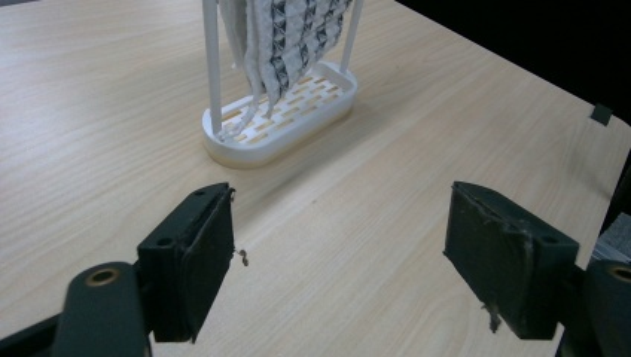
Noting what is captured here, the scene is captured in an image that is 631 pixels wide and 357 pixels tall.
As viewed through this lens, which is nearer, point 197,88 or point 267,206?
point 267,206

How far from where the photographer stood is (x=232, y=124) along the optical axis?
0.910 feet

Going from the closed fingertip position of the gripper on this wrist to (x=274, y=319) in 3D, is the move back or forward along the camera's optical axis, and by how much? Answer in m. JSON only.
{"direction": "forward", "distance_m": 0.078}

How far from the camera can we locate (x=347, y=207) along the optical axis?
252 millimetres

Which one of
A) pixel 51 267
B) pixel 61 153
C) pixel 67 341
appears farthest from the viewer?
pixel 61 153

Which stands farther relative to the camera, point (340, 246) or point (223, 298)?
point (340, 246)

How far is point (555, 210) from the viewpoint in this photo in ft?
0.963

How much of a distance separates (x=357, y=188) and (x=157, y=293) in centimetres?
21.2

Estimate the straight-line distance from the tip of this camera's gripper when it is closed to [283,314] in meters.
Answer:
0.114

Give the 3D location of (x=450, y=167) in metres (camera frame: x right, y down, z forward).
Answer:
(0.130, -0.010, 0.307)

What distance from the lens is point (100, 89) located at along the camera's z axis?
29.1 cm

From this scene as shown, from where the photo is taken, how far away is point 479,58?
45.9 cm

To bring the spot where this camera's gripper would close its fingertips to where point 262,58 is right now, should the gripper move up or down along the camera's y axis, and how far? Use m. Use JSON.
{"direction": "up", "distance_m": 0.074}

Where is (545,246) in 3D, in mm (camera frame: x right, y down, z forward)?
(45, 13, 62)

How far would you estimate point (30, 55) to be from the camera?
306 millimetres

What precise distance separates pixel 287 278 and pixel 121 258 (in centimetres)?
10.4

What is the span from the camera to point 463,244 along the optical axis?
0.282 feet

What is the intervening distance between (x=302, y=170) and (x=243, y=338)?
13.6cm

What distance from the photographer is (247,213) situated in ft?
0.770

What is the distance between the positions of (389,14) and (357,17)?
256 mm

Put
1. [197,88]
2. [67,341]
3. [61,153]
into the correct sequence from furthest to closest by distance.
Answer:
[197,88]
[61,153]
[67,341]

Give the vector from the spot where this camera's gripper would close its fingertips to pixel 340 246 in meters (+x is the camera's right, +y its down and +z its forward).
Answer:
(0.008, 0.042, 0.116)

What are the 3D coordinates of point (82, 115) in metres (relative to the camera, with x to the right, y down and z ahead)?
(-0.195, -0.053, 0.269)

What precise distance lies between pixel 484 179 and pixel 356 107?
5.67 inches

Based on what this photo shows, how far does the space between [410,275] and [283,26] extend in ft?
0.594

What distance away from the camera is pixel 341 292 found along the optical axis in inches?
8.17

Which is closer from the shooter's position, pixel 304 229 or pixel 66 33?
pixel 304 229
